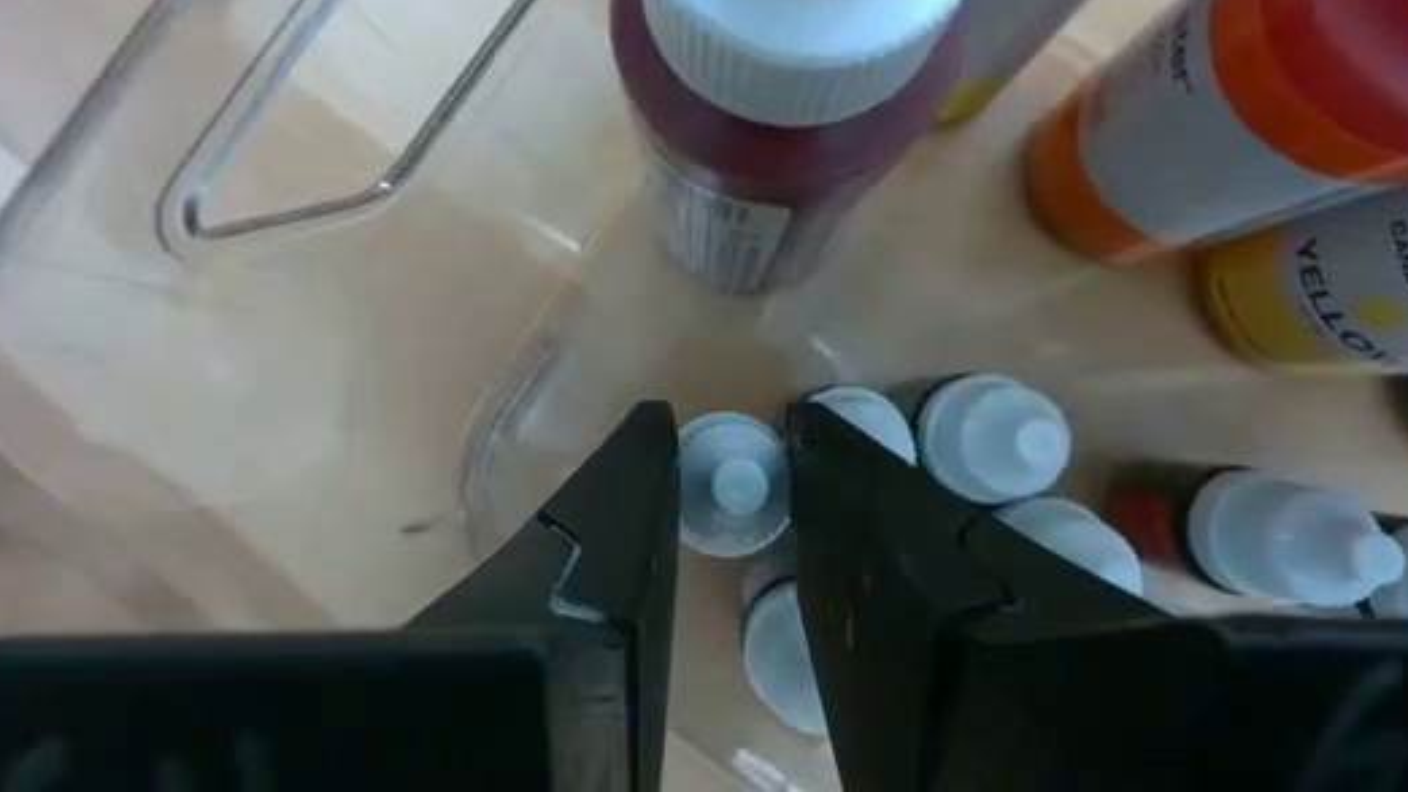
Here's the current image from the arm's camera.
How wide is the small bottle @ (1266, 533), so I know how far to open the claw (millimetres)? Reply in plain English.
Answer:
Width-wise, the small bottle @ (1266, 533) comes in at 17 mm.
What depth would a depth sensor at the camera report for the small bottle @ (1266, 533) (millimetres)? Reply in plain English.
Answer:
From the lens, the small bottle @ (1266, 533) is about 117 mm away.
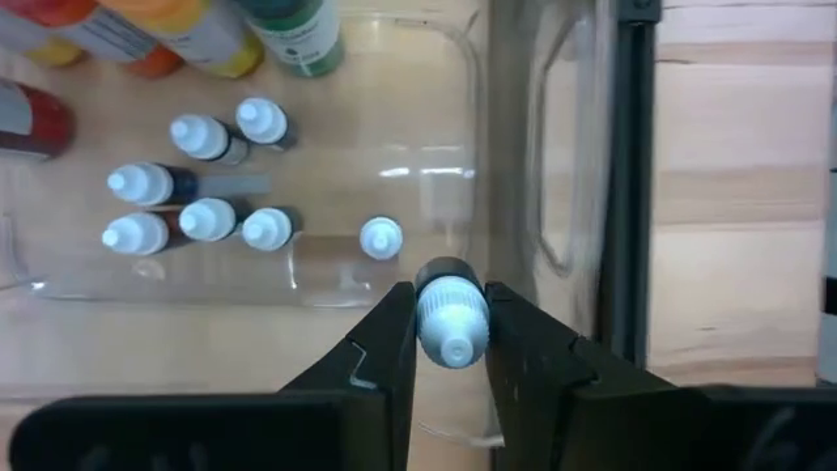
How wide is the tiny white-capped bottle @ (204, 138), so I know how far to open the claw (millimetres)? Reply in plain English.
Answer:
Width-wise, the tiny white-capped bottle @ (204, 138) comes in at 18 mm.
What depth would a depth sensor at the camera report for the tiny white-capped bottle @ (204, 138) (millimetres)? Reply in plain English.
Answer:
From the lens, the tiny white-capped bottle @ (204, 138) is about 166 mm away.
